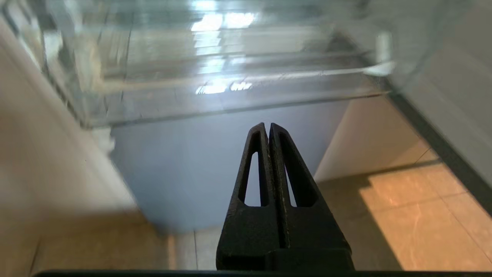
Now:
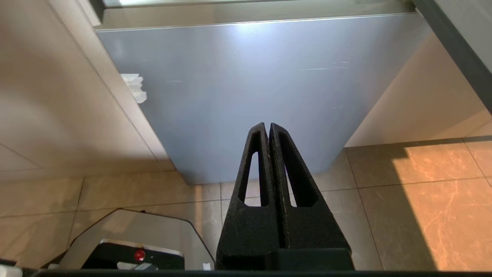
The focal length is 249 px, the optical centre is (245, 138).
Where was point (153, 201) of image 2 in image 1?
[121, 260]
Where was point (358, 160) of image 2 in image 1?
[327, 193]
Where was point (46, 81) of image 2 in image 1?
[5, 137]
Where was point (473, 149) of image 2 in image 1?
[426, 173]
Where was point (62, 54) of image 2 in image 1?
[26, 108]
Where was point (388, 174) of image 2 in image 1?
[357, 204]
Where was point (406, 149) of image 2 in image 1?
[369, 178]
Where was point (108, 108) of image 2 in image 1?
[73, 160]
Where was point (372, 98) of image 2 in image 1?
[329, 132]
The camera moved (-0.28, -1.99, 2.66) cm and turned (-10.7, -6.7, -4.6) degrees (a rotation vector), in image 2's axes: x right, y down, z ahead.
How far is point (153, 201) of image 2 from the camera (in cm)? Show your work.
In image 1: (121, 260)
Lens distortion: small
Without the rotation = (121, 260) rotated by (10.7, 6.7, 4.6) degrees = (156, 194)
Shift in y = 194 - 201 = -7 px, too small to triangulate
Estimated depth ≈ 104.7 cm
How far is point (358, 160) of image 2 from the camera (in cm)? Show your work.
In image 1: (327, 193)
Lens distortion: small
Without the rotation = (327, 193) rotated by (10.7, 6.7, 4.6) degrees = (355, 155)
Shift in y = 155 - 160 = -5 px, too small to triangulate
Estimated depth ≈ 116.2 cm
